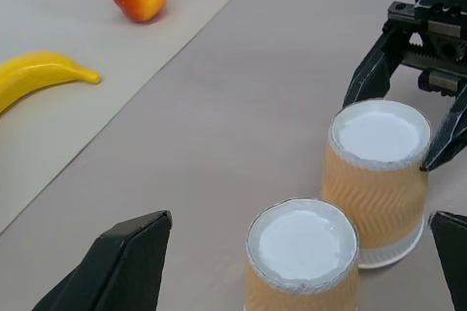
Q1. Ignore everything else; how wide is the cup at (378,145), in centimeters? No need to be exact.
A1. 6

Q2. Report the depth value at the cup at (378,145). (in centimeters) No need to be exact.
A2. 20

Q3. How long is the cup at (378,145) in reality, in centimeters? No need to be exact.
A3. 10

